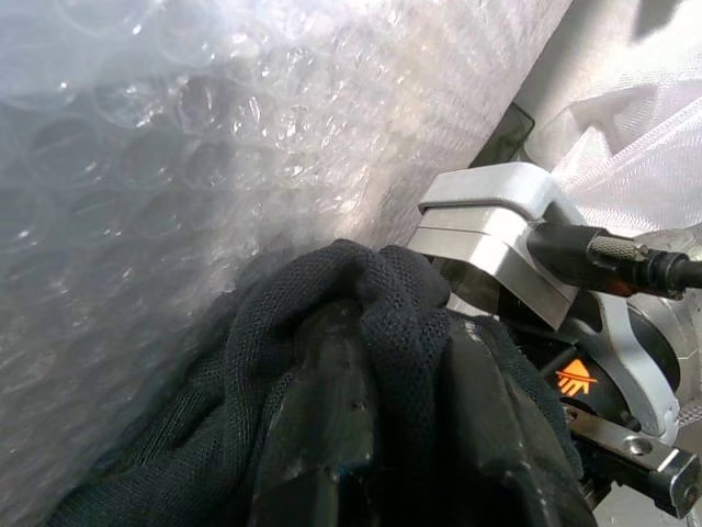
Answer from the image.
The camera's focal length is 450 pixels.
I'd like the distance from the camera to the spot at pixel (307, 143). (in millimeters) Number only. 87
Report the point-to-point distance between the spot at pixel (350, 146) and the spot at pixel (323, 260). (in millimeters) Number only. 28
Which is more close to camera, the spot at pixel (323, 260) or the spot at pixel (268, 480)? spot at pixel (268, 480)
